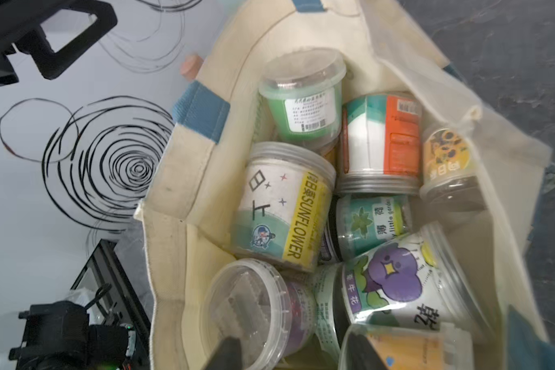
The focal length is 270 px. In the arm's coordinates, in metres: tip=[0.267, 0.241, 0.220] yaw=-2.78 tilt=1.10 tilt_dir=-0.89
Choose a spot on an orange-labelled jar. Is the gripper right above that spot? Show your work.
Orange-labelled jar: at (414, 368)
Going straight down, the gripper lands at: (413, 362)
Gap right in the picture ≈ 0.024 m
Gap up in the picture ≈ -0.005 m
Picture right, in the arm's axes = (cos(yaw), sin(yaw)) = (cos(-2.78), sin(-2.78)) = (-0.935, -0.354)
Picture up, in the arm's axes = (-sin(yaw), cos(yaw)) = (0.354, -0.935)
Move = gap right × picture right + gap up × picture up = 0.024 × (-0.935, -0.354) + (-0.005) × (0.354, -0.935) = (-0.024, -0.004) m
New position = tip + move = (0.267, 0.241) + (-0.024, -0.004) = (0.243, 0.237) m
Length of the move = √((-0.024)² + (-0.004)²) = 0.024 m
Lined up (within 0.02 m)? 0.024 ≥ 0.02, so no
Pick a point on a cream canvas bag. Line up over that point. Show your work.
Cream canvas bag: at (182, 245)
Going straight down, the gripper lands at: (413, 362)
Gap right in the picture ≈ -0.100 m
Gap up in the picture ≈ 0.059 m
Picture right, in the arm's axes = (cos(yaw), sin(yaw)) = (cos(-2.78), sin(-2.78)) = (-0.935, -0.354)
Picture up, in the arm's axes = (-sin(yaw), cos(yaw)) = (0.354, -0.935)
Move = gap right × picture right + gap up × picture up = -0.100 × (-0.935, -0.354) + 0.059 × (0.354, -0.935) = (0.114, -0.020) m
New position = tip + move = (0.267, 0.241) + (0.114, -0.020) = (0.381, 0.221) m
Length of the move = √(0.114² + (-0.020)²) = 0.116 m
Lined up already (within 0.02 m)? 0.116 ≥ 0.02, so no
